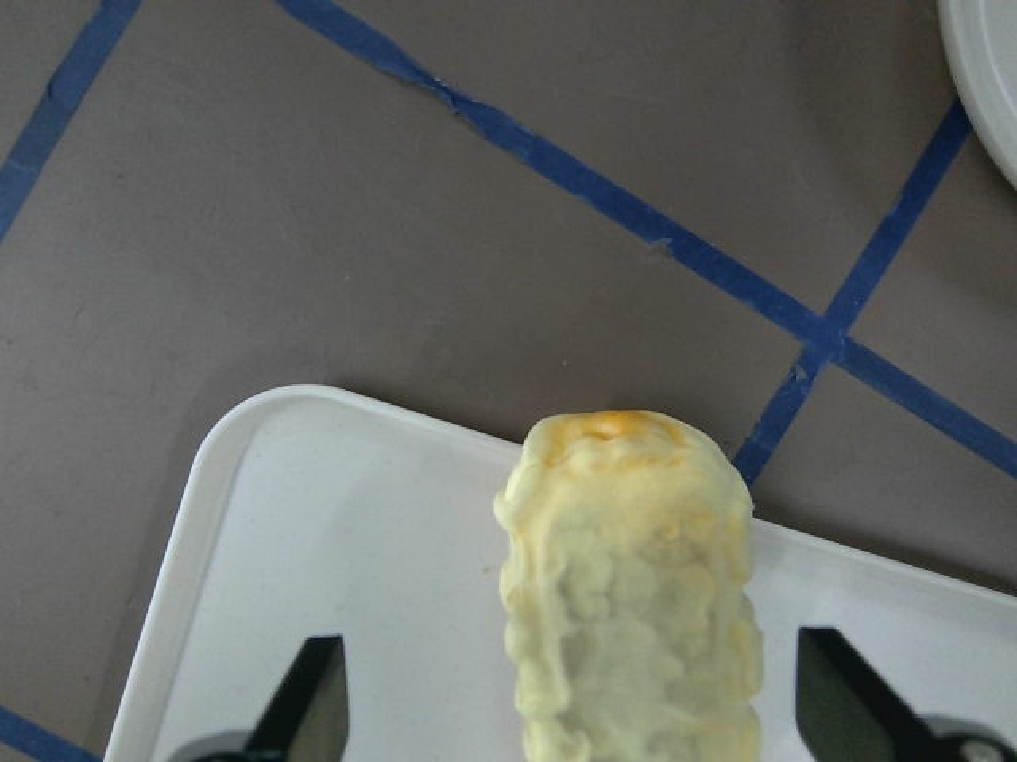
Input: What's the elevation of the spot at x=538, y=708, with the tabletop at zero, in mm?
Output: The spot at x=538, y=708 is 43 millimeters above the tabletop.
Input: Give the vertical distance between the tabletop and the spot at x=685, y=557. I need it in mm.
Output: The spot at x=685, y=557 is 50 millimeters above the tabletop.
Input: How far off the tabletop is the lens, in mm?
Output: The camera is 227 millimeters above the tabletop.
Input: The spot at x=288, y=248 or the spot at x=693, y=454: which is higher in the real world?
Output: Of the spot at x=288, y=248 and the spot at x=693, y=454, the spot at x=693, y=454 is higher.
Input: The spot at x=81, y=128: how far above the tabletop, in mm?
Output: Relative to the tabletop, the height of the spot at x=81, y=128 is 0 millimeters.
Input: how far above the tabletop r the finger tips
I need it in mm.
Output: The tool tip's height over the tabletop is 72 millimeters.
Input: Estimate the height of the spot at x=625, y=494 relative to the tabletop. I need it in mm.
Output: Relative to the tabletop, the height of the spot at x=625, y=494 is 49 millimeters.
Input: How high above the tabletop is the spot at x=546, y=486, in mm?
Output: Measured up from the tabletop, the spot at x=546, y=486 is at 45 millimeters.
